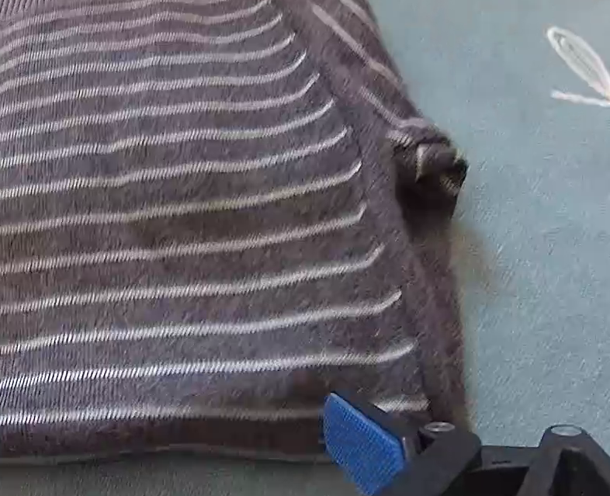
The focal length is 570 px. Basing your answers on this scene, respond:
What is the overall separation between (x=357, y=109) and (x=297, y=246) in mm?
58

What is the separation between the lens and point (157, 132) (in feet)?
0.682

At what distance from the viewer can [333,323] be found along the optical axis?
0.586 ft

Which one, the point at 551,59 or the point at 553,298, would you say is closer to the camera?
the point at 553,298

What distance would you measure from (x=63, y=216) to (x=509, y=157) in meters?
0.176

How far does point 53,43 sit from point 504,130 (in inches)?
7.92

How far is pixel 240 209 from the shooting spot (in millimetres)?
194

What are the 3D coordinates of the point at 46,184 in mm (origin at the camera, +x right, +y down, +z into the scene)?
(-93, -24, 195)

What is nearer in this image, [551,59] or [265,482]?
[265,482]

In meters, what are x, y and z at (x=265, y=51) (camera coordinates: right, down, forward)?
(-0.014, -0.081, 0.231)

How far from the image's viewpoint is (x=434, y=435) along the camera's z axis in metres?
0.095

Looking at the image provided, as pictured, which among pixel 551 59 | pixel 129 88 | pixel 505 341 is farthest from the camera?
pixel 551 59

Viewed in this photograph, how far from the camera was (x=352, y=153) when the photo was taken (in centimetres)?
19.9

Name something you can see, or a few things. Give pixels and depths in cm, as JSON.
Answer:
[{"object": "blue floral sheet", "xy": [608, 230], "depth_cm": 21.2}]

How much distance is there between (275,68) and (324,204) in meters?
0.066

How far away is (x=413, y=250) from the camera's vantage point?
19.2cm

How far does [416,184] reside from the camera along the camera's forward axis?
0.660 feet

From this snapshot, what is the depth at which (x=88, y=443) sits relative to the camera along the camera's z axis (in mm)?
157
